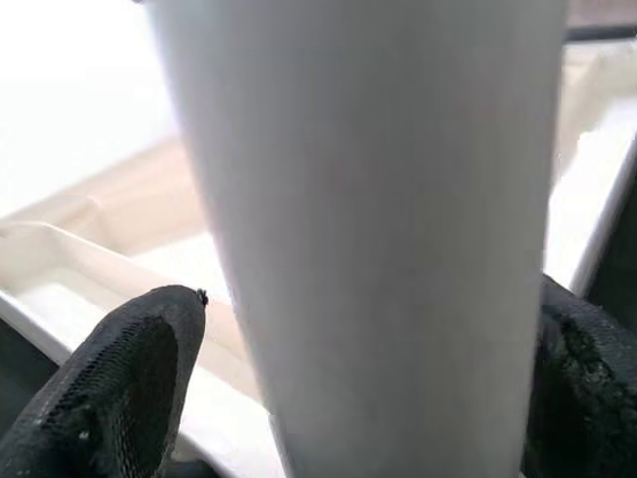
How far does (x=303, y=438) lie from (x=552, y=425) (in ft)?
0.12

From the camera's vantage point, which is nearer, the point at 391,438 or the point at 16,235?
the point at 391,438

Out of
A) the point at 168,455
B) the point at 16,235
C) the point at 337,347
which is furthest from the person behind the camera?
the point at 16,235

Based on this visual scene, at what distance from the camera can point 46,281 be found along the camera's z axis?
0.26 m

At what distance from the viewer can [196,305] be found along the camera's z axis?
8.9 cm

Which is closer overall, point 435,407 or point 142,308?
point 435,407

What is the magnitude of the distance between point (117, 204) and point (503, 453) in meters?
0.29

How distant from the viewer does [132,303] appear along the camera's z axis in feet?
0.26

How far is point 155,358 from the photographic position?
7.2cm

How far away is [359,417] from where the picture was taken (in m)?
0.06

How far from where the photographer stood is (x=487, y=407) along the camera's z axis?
5.7cm

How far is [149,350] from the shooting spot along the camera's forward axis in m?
0.07

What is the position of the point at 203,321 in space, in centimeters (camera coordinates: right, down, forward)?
(-2.3, 1.7, 9.3)

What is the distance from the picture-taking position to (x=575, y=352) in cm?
6.6

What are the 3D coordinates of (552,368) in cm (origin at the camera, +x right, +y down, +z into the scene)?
(3.4, 1.9, 6.9)

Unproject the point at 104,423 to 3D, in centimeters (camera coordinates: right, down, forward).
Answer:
(-2.8, 2.4, 6.0)

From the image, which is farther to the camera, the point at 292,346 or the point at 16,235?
the point at 16,235

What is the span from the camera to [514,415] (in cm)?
6.1

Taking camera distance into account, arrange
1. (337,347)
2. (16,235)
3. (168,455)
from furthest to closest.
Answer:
1. (16,235)
2. (168,455)
3. (337,347)

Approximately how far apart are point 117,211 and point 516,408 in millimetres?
289

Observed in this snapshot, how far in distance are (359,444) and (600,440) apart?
0.105ft

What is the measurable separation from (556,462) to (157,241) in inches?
10.40

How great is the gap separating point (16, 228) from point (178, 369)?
248mm
